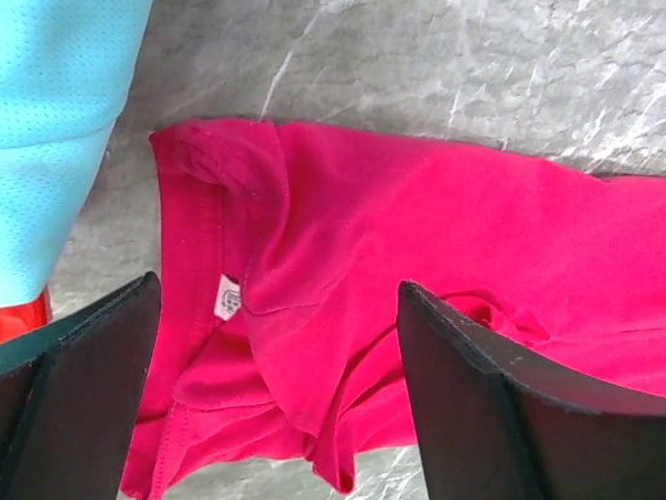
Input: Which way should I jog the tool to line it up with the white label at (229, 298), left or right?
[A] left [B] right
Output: [A] left
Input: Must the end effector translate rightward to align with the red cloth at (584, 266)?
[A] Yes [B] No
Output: [A] Yes
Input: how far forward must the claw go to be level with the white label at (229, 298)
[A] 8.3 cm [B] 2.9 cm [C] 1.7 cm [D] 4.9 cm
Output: [D] 4.9 cm
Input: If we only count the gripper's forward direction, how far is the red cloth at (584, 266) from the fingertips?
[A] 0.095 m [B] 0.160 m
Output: [A] 0.095 m
